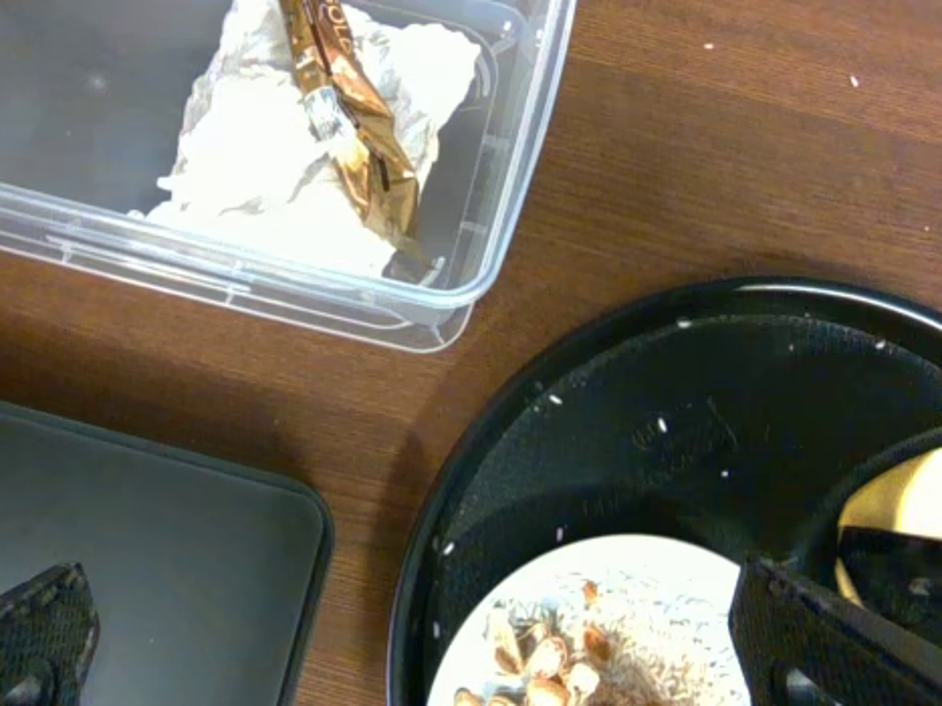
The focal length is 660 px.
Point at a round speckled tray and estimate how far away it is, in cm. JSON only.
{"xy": [680, 430], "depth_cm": 31.8}
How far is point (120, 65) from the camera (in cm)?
33.7
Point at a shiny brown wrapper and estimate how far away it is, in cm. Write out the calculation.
Pixel: (347, 109)
Endpoints: (333, 147), (391, 120)
Size in pixels = √((391 − 333)² + (147 − 120)²) = 64 px
Real size ≈ 2.9 cm
Distance = focal length × real size / size in pixels = 660 × 2.9 / 64 = 29.9 cm
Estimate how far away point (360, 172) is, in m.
0.298
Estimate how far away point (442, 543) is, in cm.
30.8
